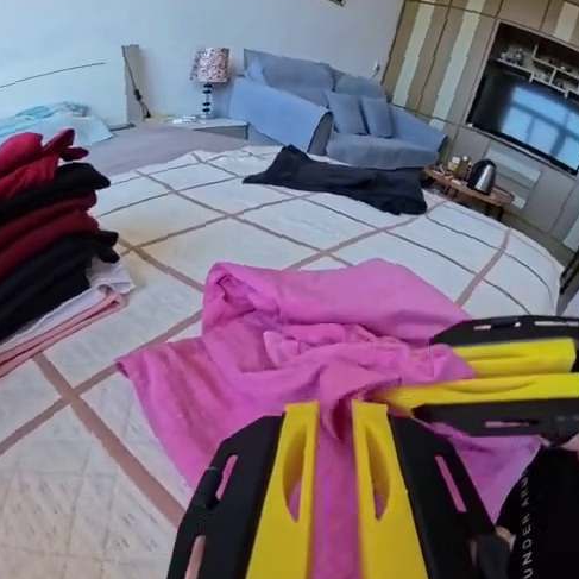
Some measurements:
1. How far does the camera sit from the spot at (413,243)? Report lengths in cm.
56.9 centimetres
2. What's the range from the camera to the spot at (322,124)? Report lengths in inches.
73.4 inches
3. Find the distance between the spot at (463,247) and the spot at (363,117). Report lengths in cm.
277.7 centimetres
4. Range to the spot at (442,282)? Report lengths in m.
0.464 metres
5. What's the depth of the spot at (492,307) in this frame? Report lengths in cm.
43.7 centimetres
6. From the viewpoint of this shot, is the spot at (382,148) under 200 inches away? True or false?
true
